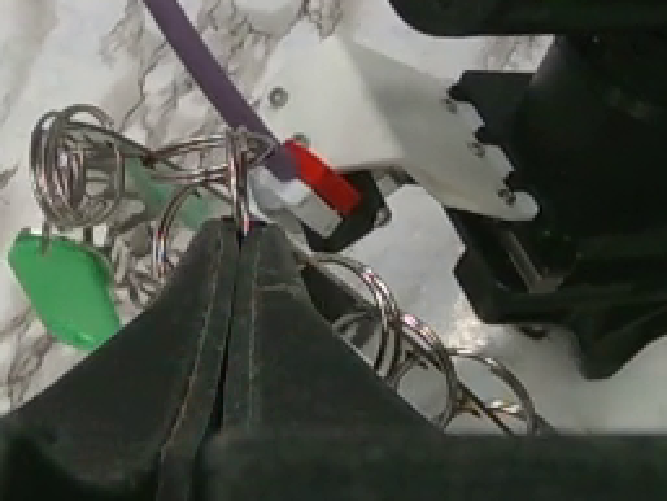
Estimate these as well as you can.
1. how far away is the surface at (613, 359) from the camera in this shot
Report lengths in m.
Around 0.381 m.
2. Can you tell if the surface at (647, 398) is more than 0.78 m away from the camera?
Nope
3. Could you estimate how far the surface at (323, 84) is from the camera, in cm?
Looks like 28.0 cm.
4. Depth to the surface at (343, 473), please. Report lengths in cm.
The depth is 3.4 cm.
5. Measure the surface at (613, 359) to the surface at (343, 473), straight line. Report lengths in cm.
Around 36.3 cm.
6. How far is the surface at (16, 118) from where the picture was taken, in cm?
Estimated at 48.8 cm.
